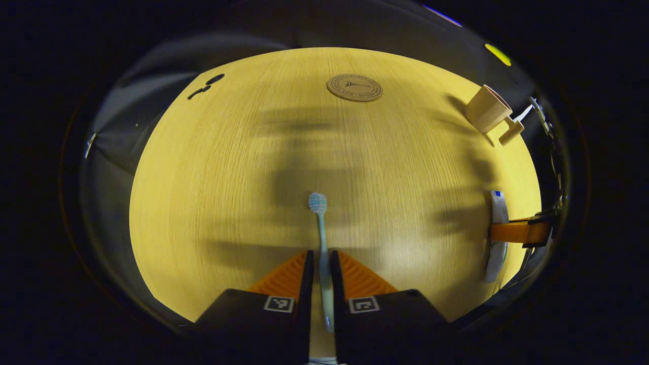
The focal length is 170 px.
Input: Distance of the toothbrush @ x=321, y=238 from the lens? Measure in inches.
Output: Approximately 5.8 inches
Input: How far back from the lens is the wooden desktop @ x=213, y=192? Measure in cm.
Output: Approximately 16.0 centimetres
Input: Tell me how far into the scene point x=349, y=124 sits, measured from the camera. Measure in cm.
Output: Approximately 19.5 centimetres
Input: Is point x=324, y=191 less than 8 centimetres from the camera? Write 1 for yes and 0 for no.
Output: 0
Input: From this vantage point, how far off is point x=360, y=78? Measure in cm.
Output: Approximately 23.5 centimetres
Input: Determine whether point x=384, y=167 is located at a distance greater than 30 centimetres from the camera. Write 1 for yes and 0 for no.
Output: 0
